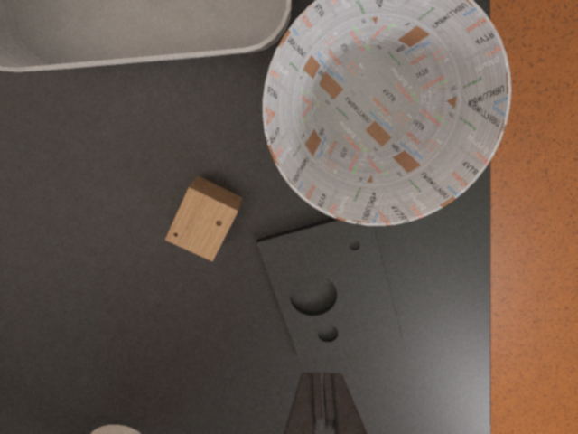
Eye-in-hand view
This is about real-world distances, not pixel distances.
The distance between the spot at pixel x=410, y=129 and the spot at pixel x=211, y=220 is 21.5 cm.
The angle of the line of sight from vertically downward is 21 degrees.
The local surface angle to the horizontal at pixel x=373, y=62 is 0 degrees.
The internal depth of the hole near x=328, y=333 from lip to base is 0.6 cm.
